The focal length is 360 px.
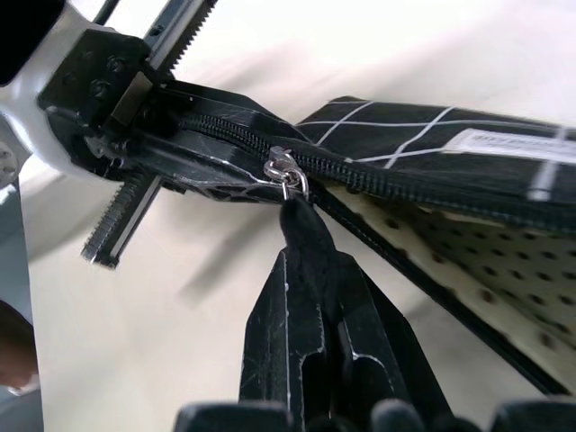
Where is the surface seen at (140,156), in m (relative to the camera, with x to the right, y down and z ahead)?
(-0.048, -0.020, 0.118)

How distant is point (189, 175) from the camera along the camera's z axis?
0.356 ft

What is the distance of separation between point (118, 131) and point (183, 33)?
0.140 feet

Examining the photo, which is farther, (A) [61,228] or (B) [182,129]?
(A) [61,228]

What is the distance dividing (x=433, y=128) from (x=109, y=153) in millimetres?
109

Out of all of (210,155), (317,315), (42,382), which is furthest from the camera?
(42,382)

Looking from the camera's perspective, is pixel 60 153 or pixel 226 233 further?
pixel 226 233

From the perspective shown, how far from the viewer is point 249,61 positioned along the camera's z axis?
25.9 cm

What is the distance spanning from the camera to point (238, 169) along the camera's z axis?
9.9 cm

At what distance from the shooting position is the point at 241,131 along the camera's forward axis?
3.97 inches

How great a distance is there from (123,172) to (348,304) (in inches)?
4.10

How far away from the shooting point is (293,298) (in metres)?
0.067

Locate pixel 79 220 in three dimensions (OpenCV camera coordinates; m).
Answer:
(-0.135, 0.003, 0.234)

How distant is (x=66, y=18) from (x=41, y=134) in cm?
4.0

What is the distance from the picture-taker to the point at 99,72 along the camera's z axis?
0.373ft

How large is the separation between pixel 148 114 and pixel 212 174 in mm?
39

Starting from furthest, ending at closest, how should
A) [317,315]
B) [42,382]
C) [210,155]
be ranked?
[42,382], [210,155], [317,315]

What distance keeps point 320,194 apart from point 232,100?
5.1 cm

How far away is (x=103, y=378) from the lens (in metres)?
0.168

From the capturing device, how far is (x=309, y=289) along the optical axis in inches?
2.76

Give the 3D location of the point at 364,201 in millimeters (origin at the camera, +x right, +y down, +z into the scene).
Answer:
(20, -4, 87)

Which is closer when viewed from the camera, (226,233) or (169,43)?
(169,43)

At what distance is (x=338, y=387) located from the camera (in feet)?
0.202
